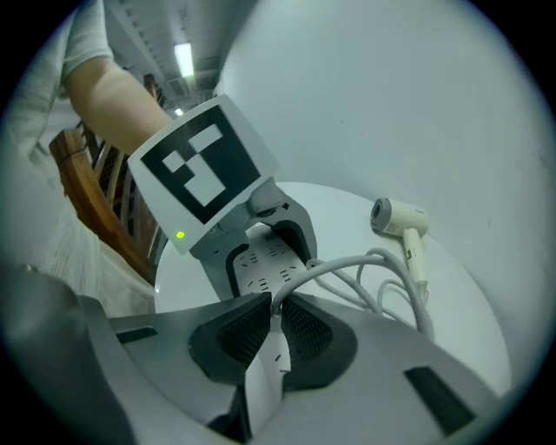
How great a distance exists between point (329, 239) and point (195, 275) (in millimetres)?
264

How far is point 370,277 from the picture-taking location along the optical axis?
18.0 centimetres

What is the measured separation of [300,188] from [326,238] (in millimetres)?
226

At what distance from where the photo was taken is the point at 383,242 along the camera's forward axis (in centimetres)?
23.1

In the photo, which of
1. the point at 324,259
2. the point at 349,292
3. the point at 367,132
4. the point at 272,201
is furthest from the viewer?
the point at 367,132

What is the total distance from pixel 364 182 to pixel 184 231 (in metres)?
0.503

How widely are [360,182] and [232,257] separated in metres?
0.473

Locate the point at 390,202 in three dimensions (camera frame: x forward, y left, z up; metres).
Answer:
(0.216, -0.227, 0.043)

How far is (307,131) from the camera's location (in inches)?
21.50

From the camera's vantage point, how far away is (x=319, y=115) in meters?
0.448

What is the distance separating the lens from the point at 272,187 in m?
0.110

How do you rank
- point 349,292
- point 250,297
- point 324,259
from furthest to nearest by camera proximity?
1. point 324,259
2. point 349,292
3. point 250,297

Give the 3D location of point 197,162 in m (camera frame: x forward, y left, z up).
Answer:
(0.077, 0.055, 0.042)

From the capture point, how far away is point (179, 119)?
6.1cm

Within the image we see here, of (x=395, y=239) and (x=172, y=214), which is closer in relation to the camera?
(x=172, y=214)

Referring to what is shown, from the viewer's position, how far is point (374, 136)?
0.984ft

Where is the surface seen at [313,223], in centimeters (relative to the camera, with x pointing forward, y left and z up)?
(28.8, -7.8, 0.1)

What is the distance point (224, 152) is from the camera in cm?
8.5

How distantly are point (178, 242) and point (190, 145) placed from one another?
6.9 cm

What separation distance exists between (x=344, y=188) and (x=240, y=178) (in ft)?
1.633

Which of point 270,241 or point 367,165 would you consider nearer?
point 270,241

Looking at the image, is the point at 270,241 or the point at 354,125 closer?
the point at 270,241

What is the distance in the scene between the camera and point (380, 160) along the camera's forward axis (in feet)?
1.028
